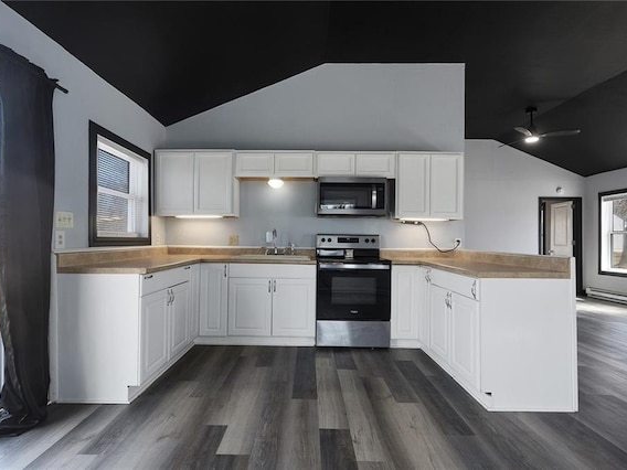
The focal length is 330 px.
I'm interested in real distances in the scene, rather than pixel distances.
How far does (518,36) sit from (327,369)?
3.56 meters

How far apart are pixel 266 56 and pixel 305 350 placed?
9.69 feet

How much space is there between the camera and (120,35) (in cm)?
237

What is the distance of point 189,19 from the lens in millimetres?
2490

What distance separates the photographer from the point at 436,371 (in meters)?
2.74

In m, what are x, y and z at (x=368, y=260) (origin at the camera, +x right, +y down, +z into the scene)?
(0.55, 0.26, 3.30)

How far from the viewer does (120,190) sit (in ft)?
10.5

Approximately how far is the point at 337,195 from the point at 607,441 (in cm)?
269

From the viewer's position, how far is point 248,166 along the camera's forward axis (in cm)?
353

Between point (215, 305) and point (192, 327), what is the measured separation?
0.29 metres

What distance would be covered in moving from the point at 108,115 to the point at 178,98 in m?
0.84

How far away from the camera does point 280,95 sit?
3.88 m

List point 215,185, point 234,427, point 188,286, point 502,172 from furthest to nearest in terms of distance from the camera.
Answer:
point 502,172 → point 215,185 → point 188,286 → point 234,427

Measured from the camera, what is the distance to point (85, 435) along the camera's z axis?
5.84 ft

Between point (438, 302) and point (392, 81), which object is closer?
point (438, 302)

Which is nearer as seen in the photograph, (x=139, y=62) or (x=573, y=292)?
(x=573, y=292)

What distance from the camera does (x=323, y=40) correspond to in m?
3.38

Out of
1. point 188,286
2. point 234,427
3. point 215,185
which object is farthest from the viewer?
point 215,185

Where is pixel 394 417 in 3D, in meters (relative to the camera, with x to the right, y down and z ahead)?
(0.49, 1.11, 2.00)

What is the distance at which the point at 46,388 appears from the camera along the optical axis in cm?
198

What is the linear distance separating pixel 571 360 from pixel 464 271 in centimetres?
82

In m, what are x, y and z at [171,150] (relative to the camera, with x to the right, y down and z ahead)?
(-1.54, -0.92, 3.54)
